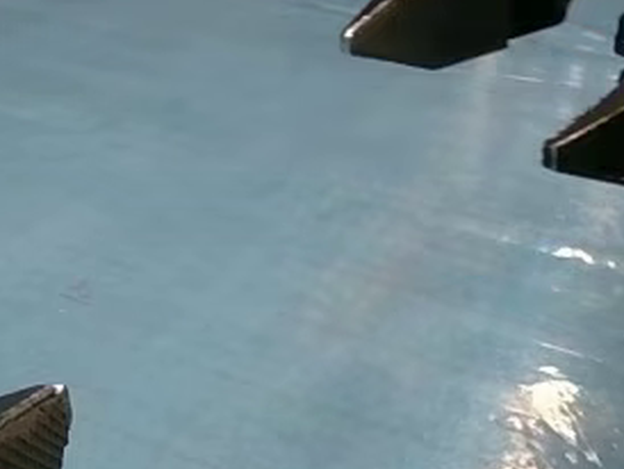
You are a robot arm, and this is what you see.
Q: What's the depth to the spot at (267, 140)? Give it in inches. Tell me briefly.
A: From where the picture was taken, the spot at (267, 140) is about 16.3 inches away.
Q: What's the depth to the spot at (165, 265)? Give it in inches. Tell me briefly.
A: From where the picture was taken, the spot at (165, 265) is about 12.4 inches away.
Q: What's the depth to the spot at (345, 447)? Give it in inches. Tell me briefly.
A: From where the picture was taken, the spot at (345, 447) is about 9.4 inches away.
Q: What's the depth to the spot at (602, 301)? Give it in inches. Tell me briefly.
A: From where the picture was taken, the spot at (602, 301) is about 12.4 inches away.
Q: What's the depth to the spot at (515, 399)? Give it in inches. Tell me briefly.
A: From where the picture was taken, the spot at (515, 399) is about 10.4 inches away.
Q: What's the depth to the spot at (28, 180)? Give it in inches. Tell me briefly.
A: From where the picture was taken, the spot at (28, 180) is about 14.2 inches away.
